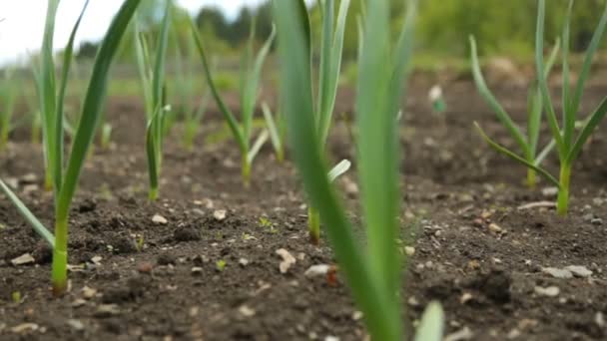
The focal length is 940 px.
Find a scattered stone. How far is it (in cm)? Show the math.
Pixel: (537, 205)
Edge pixels: (517, 207), (555, 203)
Size in pixels = √((555 - 517)² + (207 - 203)²) = 38 px
Real size ≈ 3.2 cm
Distance from the camera = focal length · real size / size in pixels = 940 · 3.2 / 38 = 79.2 cm
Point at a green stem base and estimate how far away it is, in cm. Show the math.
Pixel: (60, 258)
Edge pixels: (59, 295), (62, 219)
Size in pixels = √((62 - 59)² + (295 - 219)²) = 76 px
Real size ≈ 4.7 cm
Distance from the camera = focal length · real size / size in pixels = 940 · 4.7 / 76 = 58.1 cm
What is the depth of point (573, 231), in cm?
70.4
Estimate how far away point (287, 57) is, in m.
0.449
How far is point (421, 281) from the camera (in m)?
0.568
